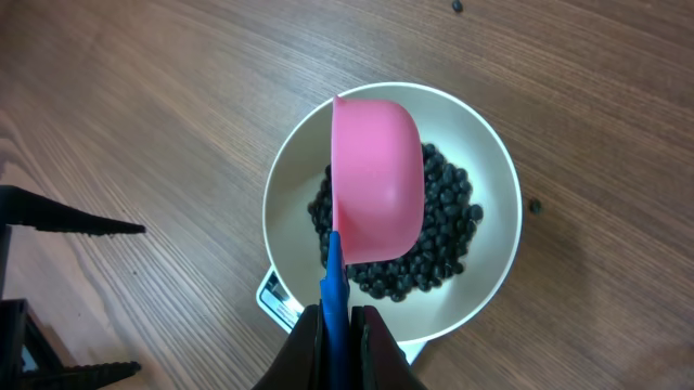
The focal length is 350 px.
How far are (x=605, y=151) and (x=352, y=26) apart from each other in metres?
0.26

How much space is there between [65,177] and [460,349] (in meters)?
0.56

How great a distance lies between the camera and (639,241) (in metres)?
0.26

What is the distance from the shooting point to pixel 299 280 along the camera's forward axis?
0.25 meters

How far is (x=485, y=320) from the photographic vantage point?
286 millimetres

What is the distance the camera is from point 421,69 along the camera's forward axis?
33.2 cm

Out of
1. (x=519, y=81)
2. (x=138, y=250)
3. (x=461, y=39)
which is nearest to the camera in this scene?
(x=519, y=81)

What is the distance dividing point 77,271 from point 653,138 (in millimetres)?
639

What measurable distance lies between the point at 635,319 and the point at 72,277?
615mm

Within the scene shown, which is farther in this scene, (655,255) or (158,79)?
(158,79)

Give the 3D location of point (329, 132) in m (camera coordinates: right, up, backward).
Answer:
(-0.011, 0.047, -0.268)

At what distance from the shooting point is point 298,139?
257mm

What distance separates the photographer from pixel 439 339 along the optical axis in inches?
11.68

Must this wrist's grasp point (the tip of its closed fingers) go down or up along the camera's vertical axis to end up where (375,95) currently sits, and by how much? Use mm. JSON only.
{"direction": "up", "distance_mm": 103}

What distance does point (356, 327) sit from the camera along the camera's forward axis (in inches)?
3.34

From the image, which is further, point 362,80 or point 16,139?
point 16,139

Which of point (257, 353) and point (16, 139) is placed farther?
point (16, 139)

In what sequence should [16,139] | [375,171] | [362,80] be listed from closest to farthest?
[375,171] → [362,80] → [16,139]

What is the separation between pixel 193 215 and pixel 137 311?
0.458 feet

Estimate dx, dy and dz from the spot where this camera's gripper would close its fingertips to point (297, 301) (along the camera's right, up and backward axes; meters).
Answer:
(-0.030, -0.037, -0.139)

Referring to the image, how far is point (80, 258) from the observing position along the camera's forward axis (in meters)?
0.47

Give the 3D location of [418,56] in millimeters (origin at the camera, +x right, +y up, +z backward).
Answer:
(71, 132, -335)

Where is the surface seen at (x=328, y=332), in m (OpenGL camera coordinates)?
(-0.004, -0.032, -0.081)

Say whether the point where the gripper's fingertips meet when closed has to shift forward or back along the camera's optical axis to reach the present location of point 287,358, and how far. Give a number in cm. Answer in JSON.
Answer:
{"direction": "back", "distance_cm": 2.9}

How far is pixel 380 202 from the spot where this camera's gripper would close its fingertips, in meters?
0.05

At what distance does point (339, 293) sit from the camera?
84 millimetres

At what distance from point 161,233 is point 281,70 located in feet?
0.79
